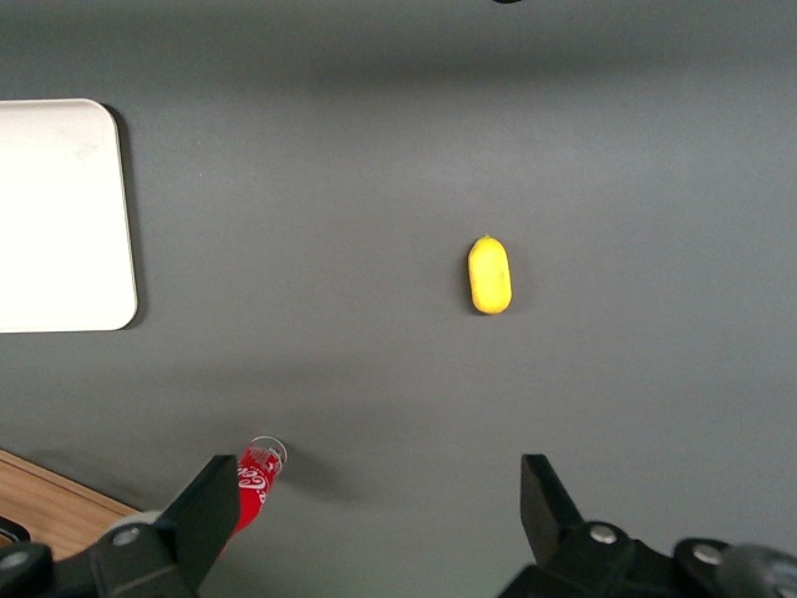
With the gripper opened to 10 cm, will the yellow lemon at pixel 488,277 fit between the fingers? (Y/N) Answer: Y
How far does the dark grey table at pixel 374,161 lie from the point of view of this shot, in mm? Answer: It's 557 mm away.
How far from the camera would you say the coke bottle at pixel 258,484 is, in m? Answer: Looks like 0.526 m.
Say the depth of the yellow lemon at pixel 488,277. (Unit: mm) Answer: I'd estimate 527 mm.
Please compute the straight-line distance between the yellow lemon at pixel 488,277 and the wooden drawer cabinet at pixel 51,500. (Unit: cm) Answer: approx 58.7 cm
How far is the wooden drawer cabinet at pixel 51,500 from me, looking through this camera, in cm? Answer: It's roughly 57.7 cm from the lens.
